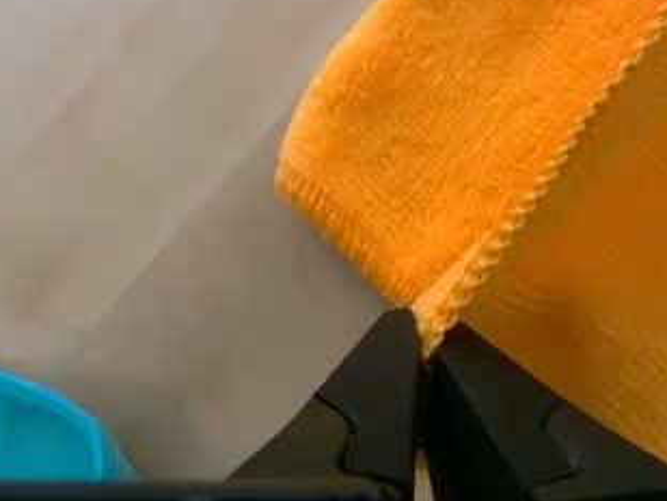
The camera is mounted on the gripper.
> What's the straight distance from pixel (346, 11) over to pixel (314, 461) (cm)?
11.4
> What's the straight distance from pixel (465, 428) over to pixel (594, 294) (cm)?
6.0
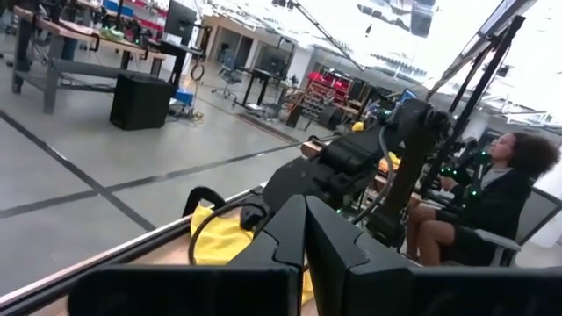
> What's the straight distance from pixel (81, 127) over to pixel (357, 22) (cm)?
432.6
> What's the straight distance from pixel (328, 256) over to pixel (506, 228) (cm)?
203.7
